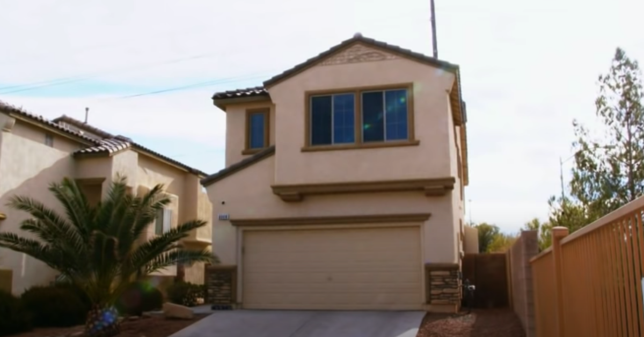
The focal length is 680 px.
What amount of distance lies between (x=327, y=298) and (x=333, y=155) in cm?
363

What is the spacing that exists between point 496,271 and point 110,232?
11.7m

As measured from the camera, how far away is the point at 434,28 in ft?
90.6

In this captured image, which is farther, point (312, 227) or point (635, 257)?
point (312, 227)

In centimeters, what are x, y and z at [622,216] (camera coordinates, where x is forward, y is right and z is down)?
(432, 192, 31)

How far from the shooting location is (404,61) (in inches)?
680

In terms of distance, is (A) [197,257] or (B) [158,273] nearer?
(A) [197,257]

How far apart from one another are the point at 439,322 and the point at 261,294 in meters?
5.00

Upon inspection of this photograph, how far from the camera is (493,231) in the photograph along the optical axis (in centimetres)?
4903

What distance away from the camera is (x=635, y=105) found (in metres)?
17.8

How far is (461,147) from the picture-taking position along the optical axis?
27.2 m

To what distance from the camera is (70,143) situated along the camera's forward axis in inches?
887

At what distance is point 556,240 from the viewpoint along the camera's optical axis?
7707 mm

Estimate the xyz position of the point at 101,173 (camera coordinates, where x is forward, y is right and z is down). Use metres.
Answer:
(22.50, -7.31, 0.17)

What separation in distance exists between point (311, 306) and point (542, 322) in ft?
27.0

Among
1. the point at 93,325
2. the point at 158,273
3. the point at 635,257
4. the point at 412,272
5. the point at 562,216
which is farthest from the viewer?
the point at 158,273

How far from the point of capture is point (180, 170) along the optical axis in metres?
27.9

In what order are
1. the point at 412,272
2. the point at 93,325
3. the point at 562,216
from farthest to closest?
the point at 562,216, the point at 412,272, the point at 93,325

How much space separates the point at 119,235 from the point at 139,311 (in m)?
4.92

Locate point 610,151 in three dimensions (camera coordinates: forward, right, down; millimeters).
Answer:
(18047, 7678, -464)

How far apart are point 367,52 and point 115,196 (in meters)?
7.24

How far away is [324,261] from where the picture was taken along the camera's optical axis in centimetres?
1742

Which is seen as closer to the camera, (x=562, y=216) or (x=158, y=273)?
(x=562, y=216)
